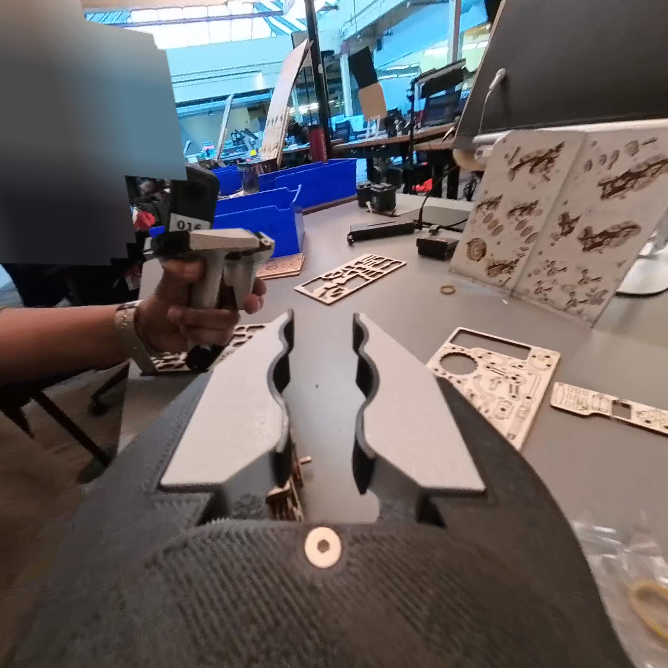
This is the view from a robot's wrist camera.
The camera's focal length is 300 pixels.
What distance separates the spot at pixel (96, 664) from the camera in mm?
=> 36 millimeters
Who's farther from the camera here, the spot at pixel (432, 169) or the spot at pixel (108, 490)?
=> the spot at pixel (432, 169)
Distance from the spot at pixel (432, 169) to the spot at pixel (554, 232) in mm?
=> 2346 millimeters
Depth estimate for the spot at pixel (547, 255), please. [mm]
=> 330 millimeters
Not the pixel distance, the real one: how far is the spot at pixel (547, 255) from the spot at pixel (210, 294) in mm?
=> 343 millimeters
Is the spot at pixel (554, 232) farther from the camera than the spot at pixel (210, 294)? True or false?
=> true
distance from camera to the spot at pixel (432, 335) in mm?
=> 324 millimeters
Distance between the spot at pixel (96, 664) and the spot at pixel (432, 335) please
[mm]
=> 320 millimeters
